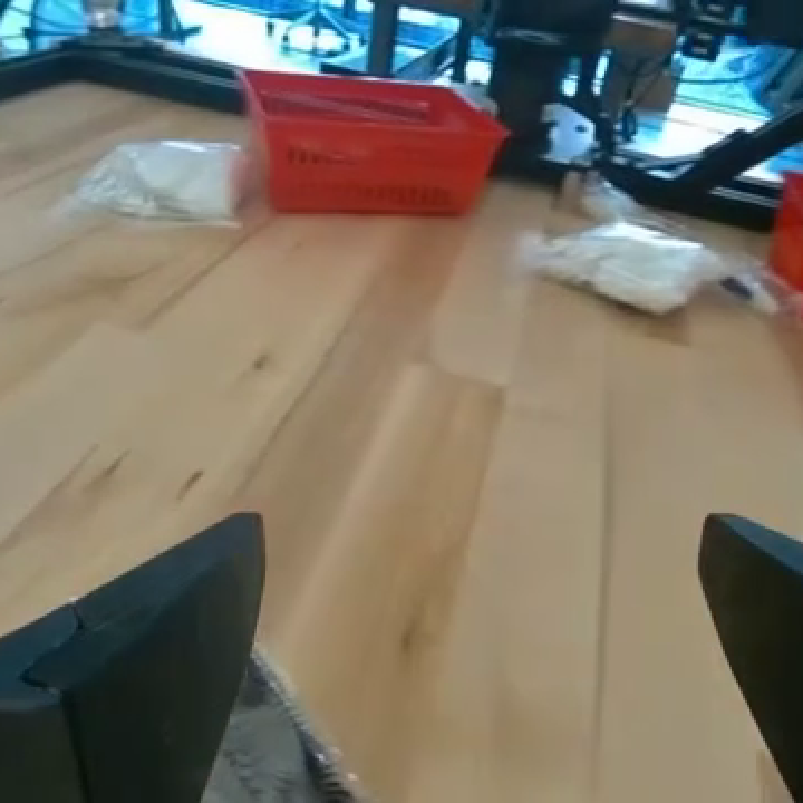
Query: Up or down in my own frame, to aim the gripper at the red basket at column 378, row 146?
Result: up
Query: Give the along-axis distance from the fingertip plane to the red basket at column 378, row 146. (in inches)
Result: 14.0 in
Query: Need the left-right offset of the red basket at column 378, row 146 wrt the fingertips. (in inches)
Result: left 1.7 in
